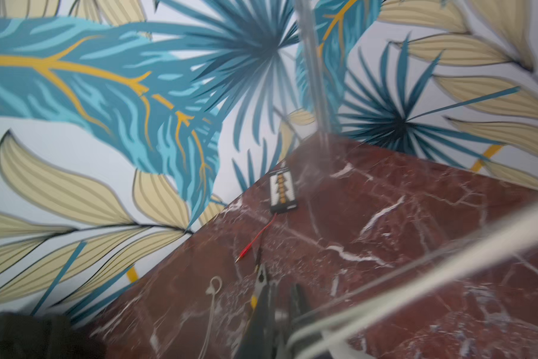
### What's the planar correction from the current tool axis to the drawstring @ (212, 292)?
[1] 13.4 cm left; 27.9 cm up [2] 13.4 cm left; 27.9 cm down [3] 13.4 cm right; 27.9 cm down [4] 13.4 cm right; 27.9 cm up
[2]

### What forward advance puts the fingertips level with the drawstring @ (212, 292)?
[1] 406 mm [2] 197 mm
[2]

